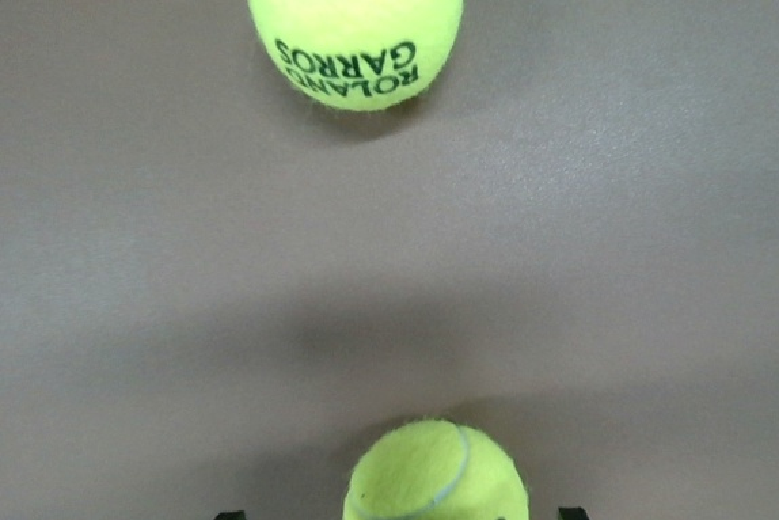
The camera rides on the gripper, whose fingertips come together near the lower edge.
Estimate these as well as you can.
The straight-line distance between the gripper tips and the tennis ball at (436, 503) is 1 centimetre.
